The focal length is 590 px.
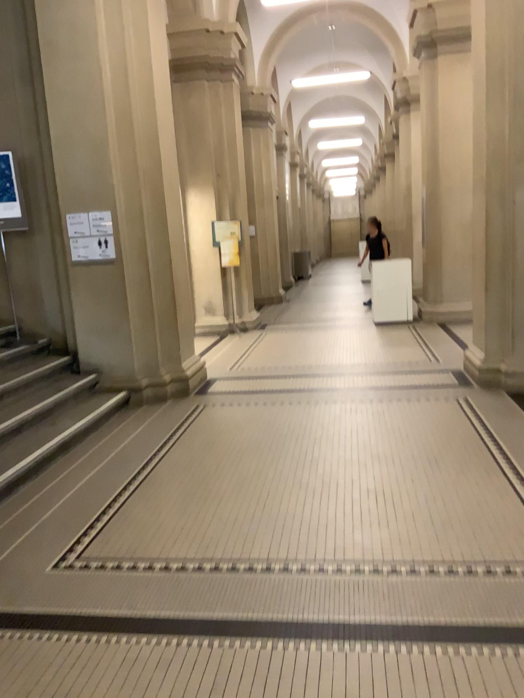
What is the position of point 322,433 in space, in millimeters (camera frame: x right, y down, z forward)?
(443, 650, 4395)

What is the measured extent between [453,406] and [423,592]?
2648mm

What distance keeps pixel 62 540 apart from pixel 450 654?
196 centimetres

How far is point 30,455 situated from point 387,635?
274cm

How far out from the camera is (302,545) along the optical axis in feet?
9.30

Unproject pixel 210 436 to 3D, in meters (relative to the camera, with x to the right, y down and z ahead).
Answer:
(-0.40, 0.68, 4.47)

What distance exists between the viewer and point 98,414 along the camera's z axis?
16.0 ft

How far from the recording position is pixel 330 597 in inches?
94.9

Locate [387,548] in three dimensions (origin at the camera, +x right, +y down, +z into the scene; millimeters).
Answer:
(585, 946, 2754)

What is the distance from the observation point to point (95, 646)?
220 cm

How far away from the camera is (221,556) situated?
2.79 m

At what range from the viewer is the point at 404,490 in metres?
3.34

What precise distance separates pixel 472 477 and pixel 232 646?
1890 millimetres

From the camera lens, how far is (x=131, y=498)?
3473 millimetres

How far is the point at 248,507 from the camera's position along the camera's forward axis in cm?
328

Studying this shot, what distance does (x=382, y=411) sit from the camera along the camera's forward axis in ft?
15.8

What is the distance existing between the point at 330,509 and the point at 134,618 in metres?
1.23
